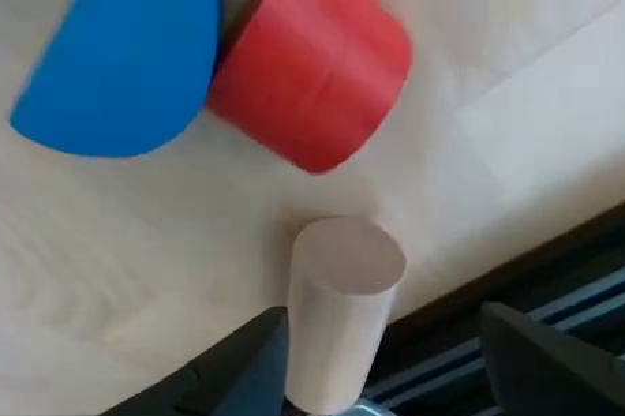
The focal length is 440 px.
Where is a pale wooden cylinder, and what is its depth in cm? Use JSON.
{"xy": [340, 313], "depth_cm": 11.3}
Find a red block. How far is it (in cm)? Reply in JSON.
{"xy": [309, 82], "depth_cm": 7.5}
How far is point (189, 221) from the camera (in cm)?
12.0
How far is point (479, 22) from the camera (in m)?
0.093
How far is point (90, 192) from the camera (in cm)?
11.0
